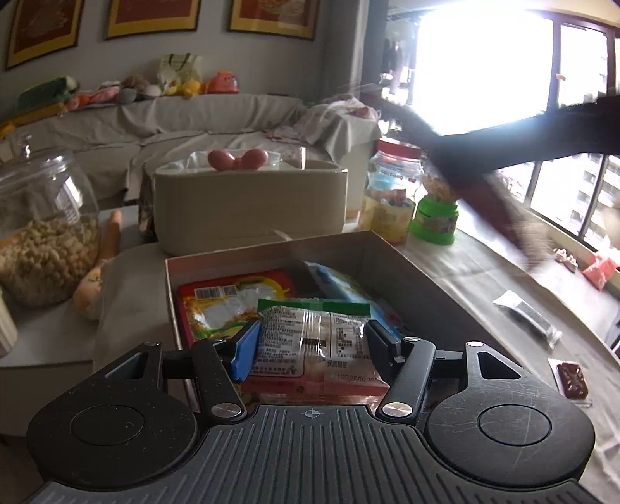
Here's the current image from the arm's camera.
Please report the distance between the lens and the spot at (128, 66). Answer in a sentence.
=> The picture puts the spot at (128, 66) at a depth of 137.8 centimeters.
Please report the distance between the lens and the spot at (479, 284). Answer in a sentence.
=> The picture puts the spot at (479, 284) at a depth of 35.5 centimeters.
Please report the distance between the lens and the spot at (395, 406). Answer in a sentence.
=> The picture puts the spot at (395, 406) at a depth of 6.3 centimeters.
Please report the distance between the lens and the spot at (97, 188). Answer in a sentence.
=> The picture puts the spot at (97, 188) at a depth of 106.7 centimeters.
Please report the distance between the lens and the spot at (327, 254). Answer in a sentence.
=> The picture puts the spot at (327, 254) at a depth of 27.0 centimeters.
